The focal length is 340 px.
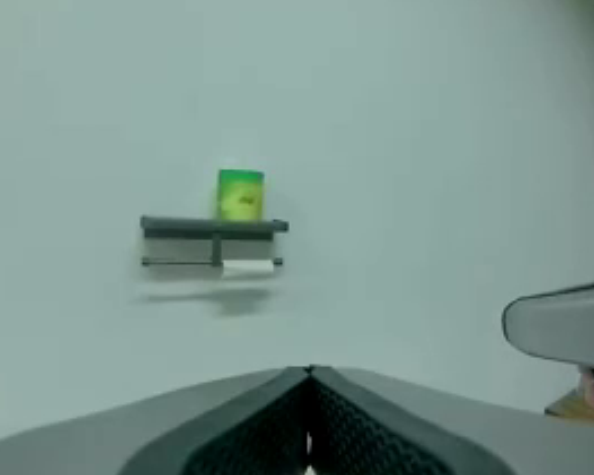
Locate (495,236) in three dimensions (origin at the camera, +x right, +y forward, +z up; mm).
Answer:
(685, 1075, -9)

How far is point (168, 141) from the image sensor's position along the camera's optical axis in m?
0.68

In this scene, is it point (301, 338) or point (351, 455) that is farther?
point (301, 338)

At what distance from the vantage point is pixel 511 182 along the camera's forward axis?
1095 millimetres

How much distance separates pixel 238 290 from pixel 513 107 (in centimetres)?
117.2

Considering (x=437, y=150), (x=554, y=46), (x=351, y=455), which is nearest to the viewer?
(x=351, y=455)

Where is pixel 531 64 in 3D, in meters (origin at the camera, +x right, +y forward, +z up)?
(0.991, 1.134, 0.706)

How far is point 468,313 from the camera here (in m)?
1.05

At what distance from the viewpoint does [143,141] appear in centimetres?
66.5

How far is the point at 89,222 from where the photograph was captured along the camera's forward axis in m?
0.64

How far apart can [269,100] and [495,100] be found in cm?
84.9

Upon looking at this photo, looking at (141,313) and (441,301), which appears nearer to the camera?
(141,313)

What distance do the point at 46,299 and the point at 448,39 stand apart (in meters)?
1.33

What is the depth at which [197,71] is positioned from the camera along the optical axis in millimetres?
688

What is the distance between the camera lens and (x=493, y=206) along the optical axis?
106.0cm

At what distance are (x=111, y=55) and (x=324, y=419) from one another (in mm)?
790

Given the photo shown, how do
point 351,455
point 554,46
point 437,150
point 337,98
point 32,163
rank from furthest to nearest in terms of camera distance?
point 554,46, point 437,150, point 337,98, point 32,163, point 351,455

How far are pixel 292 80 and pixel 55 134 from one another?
21.50 inches

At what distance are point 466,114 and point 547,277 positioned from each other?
0.79 meters

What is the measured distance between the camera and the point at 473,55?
1.00m

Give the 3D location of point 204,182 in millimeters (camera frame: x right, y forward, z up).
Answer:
(-202, 722, 118)

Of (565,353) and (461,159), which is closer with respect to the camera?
(565,353)

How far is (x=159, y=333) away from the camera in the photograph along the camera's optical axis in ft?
2.33
